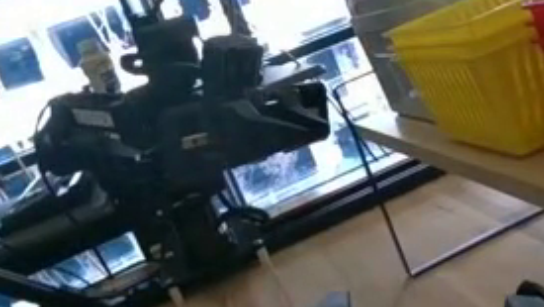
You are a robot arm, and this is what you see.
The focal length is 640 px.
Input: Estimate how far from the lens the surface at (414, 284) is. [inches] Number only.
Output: 21.6
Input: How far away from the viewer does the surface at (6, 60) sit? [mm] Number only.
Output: 3588
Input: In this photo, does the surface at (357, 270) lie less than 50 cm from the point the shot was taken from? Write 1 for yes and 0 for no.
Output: 0
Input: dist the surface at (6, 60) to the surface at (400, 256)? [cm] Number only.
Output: 337.2
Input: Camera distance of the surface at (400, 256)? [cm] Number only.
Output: 60.4
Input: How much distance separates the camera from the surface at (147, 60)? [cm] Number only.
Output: 68.7
